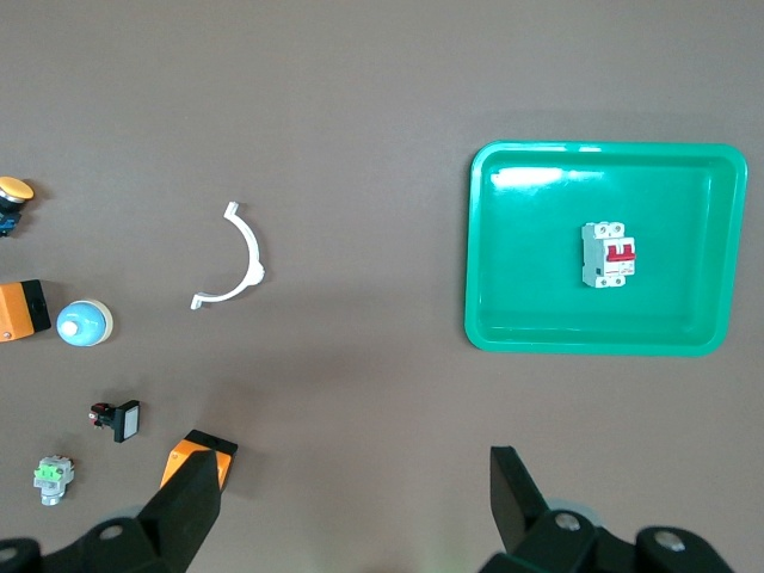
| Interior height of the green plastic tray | 1.1 in |
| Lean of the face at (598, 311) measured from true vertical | 89 degrees |
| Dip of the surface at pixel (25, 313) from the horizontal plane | 88 degrees |
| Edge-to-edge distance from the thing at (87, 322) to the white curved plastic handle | 4.6 in |
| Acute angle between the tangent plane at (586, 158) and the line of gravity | 36 degrees |
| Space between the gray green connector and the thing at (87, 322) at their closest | 7.2 in |
